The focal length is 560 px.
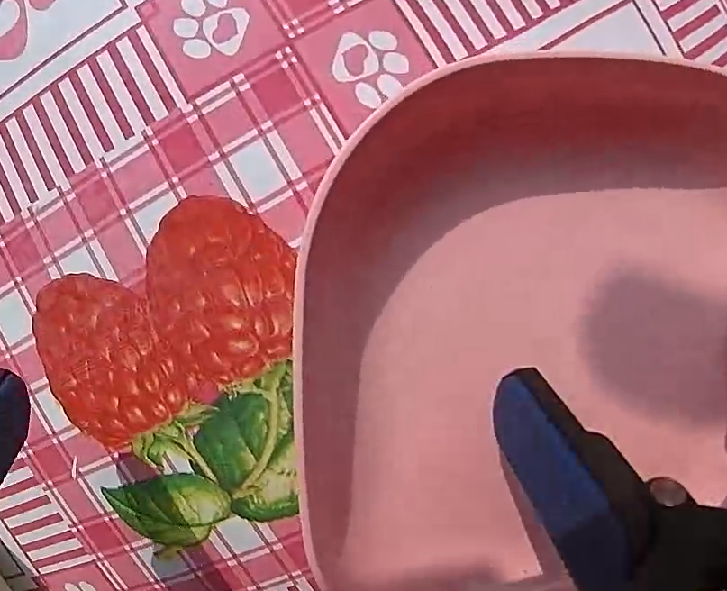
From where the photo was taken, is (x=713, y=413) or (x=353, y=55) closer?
(x=353, y=55)

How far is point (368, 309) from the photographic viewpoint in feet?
0.401

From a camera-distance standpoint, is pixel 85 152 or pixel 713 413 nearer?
pixel 85 152

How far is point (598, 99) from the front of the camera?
11.0cm

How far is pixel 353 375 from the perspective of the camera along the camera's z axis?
124 mm

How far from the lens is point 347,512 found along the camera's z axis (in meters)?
0.126

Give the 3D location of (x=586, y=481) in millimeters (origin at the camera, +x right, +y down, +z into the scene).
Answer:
(35, 29, 77)

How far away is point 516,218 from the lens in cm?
12.3

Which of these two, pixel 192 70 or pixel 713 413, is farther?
pixel 713 413

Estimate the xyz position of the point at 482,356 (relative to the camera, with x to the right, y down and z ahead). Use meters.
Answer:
(0.028, 0.014, 0.127)

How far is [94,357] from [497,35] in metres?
0.123

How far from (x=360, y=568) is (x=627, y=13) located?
0.153m

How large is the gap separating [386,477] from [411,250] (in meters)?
0.054

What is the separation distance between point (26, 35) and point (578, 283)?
5.87 inches

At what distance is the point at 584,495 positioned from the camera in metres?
0.077

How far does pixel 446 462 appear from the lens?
130 mm

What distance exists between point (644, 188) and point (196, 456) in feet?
0.417

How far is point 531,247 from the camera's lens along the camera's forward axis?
12.5 centimetres

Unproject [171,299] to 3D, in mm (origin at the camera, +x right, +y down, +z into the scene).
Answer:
(-43, 1, 121)

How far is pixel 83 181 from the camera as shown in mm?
115

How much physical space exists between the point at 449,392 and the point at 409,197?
46 millimetres
